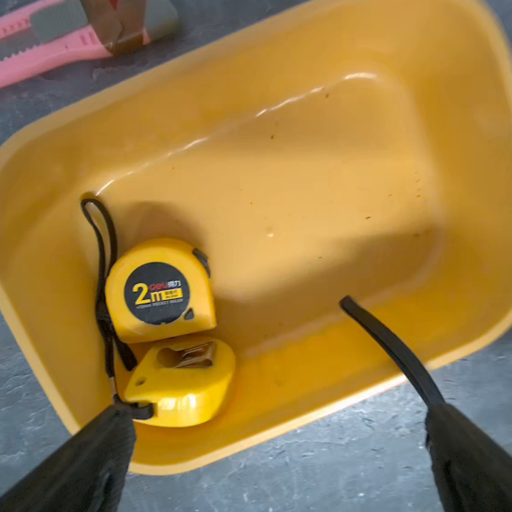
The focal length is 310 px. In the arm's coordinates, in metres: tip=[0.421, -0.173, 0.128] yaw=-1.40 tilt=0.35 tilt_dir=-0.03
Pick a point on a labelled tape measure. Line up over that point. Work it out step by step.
Labelled tape measure: at (159, 290)
Where the gripper would land: (259, 309)
Error right in the picture: about -0.058 m
Error up in the picture: about 0.020 m
Picture right, in the arm's axes = (cos(yaw), sin(yaw)) = (cos(-1.40), sin(-1.40)) = (0.170, -0.985)
Picture up, in the arm's axes = (-sin(yaw), cos(yaw)) = (0.985, 0.170)
Move = error right * picture right + error up * picture up = -0.058 * (0.170, -0.985) + 0.020 * (0.985, 0.170) = (0.010, 0.061) m
New position = tip + move = (0.421, -0.173) + (0.010, 0.061) = (0.431, -0.112) m
Distance to move = sqrt(0.010^2 + 0.061^2) = 0.062 m
Lined up before moving (within 0.02 m)? 0.062 >= 0.02, so no
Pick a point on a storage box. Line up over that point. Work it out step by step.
Storage box: at (306, 199)
Where the gripper would land: (259, 309)
Error right in the picture: about 0.031 m
Error up in the picture: about 0.070 m
Picture right, in the arm's axes = (cos(yaw), sin(yaw)) = (cos(-1.40), sin(-1.40)) = (0.170, -0.985)
Picture up, in the arm's axes = (-sin(yaw), cos(yaw)) = (0.985, 0.170)
Move = error right * picture right + error up * picture up = 0.031 * (0.170, -0.985) + 0.070 * (0.985, 0.170) = (0.074, -0.019) m
New position = tip + move = (0.421, -0.173) + (0.074, -0.019) = (0.495, -0.192) m
Distance to move = sqrt(0.074^2 + (-0.019)^2) = 0.076 m
Lined up before moving (within 0.02 m)? 0.076 >= 0.02, so no
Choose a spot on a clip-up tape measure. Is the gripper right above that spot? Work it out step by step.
Clip-up tape measure: at (183, 388)
Where the gripper would land: (259, 309)
Error right in the picture: about -0.041 m
Error up in the picture: about -0.022 m
Picture right, in the arm's axes = (cos(yaw), sin(yaw)) = (cos(-1.40), sin(-1.40)) = (0.170, -0.985)
Picture up, in the arm's axes = (-sin(yaw), cos(yaw)) = (0.985, 0.170)
Move = error right * picture right + error up * picture up = -0.041 * (0.170, -0.985) + (-0.022) * (0.985, 0.170) = (-0.029, 0.037) m
New position = tip + move = (0.421, -0.173) + (-0.029, 0.037) = (0.392, -0.136) m
Distance to move = sqrt((-0.029)^2 + 0.037^2) = 0.047 m
Lined up (within 0.02 m)? 0.047 >= 0.02, so no
